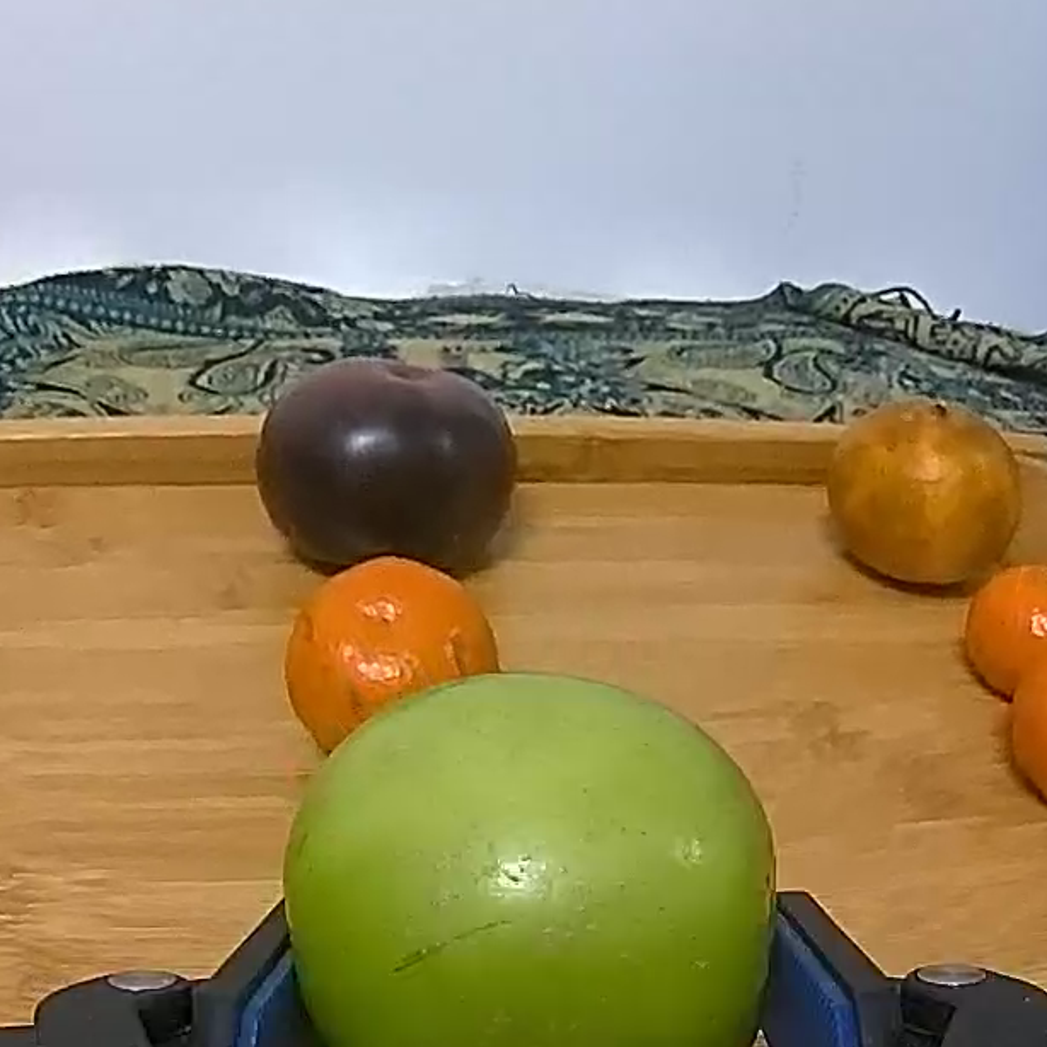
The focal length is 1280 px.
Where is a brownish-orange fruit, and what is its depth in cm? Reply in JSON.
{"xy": [921, 491], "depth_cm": 31.4}
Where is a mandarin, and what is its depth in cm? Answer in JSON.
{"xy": [389, 648], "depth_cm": 23.9}
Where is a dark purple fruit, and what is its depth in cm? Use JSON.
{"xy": [384, 461], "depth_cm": 29.8}
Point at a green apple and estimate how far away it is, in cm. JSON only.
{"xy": [527, 918], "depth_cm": 11.5}
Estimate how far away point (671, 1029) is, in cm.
11.8
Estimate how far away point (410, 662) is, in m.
0.238
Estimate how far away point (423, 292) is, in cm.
65.0
